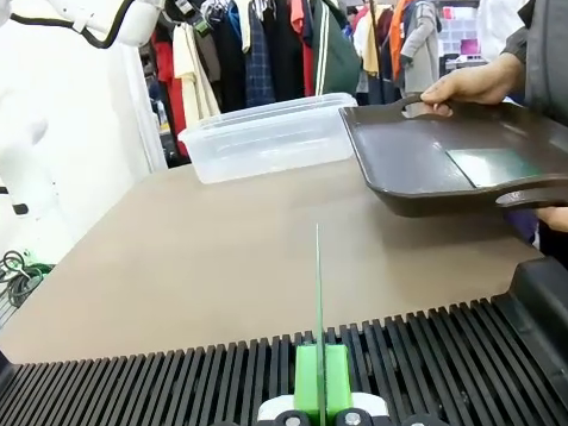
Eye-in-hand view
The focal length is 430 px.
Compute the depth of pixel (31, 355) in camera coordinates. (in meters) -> Estimated at 0.351 m.
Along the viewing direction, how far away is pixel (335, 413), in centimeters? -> Depth: 12.1 cm.
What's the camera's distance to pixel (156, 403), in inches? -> The depth is 9.7 in.
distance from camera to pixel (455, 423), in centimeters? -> I'd estimate 18.9 cm.
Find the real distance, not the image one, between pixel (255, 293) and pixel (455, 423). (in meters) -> About 0.233 m, straight-line.
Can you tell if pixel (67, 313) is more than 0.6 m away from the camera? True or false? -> False.
